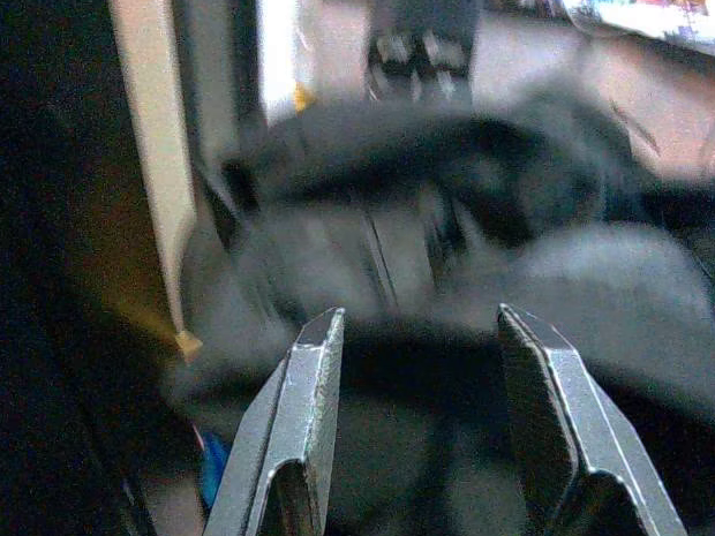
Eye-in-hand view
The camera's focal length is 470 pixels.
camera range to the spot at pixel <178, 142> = 32.9 inches
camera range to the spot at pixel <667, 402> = 4.0 inches
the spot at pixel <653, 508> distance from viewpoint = 2.4 inches
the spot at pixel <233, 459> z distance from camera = 2.8 inches
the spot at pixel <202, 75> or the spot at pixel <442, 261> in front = the spot at pixel <442, 261>
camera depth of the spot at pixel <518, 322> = 3.9 inches
